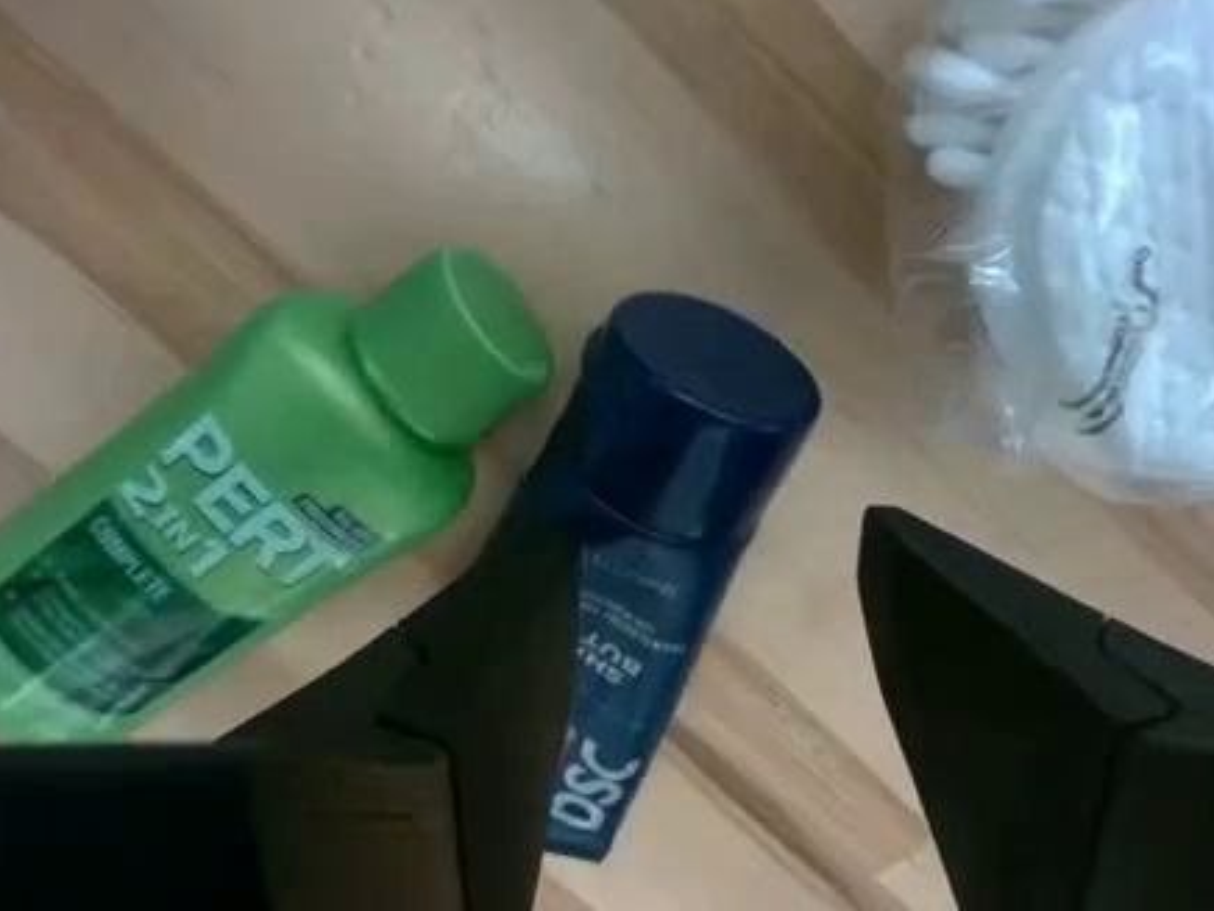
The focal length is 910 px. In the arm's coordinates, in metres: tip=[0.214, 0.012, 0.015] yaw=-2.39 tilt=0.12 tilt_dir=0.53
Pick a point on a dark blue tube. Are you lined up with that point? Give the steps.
Dark blue tube: pixel (672, 424)
Spot straight below the gripper: (739, 552)
Offset right in the image ≈ -0.008 m
Offset up in the image ≈ 0.018 m
Image right, in the arm's axes = (cos(yaw), sin(yaw)) = (cos(-2.39), sin(-2.39)) = (-0.731, -0.683)
Image up, in the arm's axes = (-sin(yaw), cos(yaw)) = (0.683, -0.731)
Move = offset right × image right + offset up × image up = -0.008 × (-0.731, -0.683) + 0.018 × (0.683, -0.731) = (0.018, -0.008) m
New position = tip + move = (0.214, 0.012) + (0.018, -0.008) = (0.232, 0.004) m
Length of the move = √(0.018² + (-0.008)²) = 0.01970 m
Lined up (within 0.02 m)? 0.01970 < 0.02, so yes
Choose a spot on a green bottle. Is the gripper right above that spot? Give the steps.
Green bottle: pixel (185, 564)
Spot straight below the gripper: (739, 552)
Offset right in the image ≈ -0.070 m
Offset up in the image ≈ -0.004 m
Image right, in the arm's axes = (cos(yaw), sin(yaw)) = (cos(-2.39), sin(-2.39)) = (-0.731, -0.683)
Image up, in the arm's axes = (-sin(yaw), cos(yaw)) = (0.683, -0.731)
Move = offset right × image right + offset up × image up = -0.070 × (-0.731, -0.683) + (-0.004) × (0.683, -0.731) = (0.048, 0.051) m
New position = tip + move = (0.214, 0.012) + (0.048, 0.051) = (0.262, 0.063) m
Length of the move = √(0.048² + 0.051²) = 0.070 m
Lined up (within 0.02 m)? 0.070 ≥ 0.02, so no
